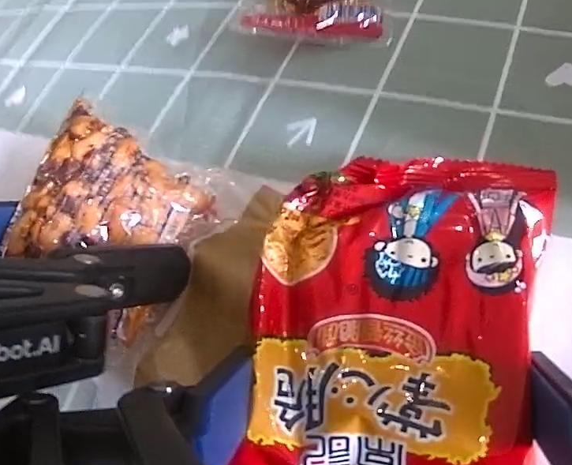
Query: From the camera, how far is the spot at <302, 343>?
Result: approx. 13.3 cm
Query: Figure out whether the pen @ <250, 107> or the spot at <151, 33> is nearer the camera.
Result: The camera can't see the pen from here.
Query: Need the closer of the spot at <121, 425> and the spot at <543, 384> to the camera.
Result: the spot at <121, 425>
Query: Point to a red crisp packet, then give the depth in cm.
Result: <401, 322>, 12.9 cm
